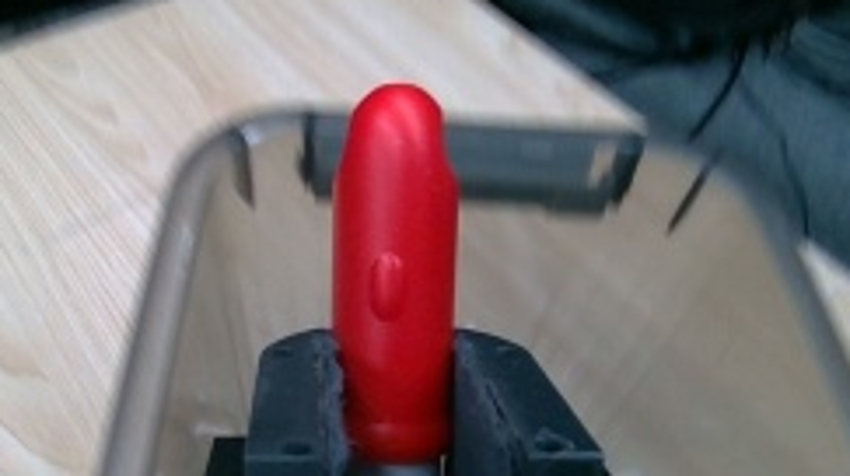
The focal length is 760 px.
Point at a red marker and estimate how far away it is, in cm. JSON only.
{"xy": [397, 183], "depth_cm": 9.6}
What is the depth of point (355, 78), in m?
0.433
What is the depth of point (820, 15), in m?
1.617
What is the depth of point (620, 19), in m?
1.486
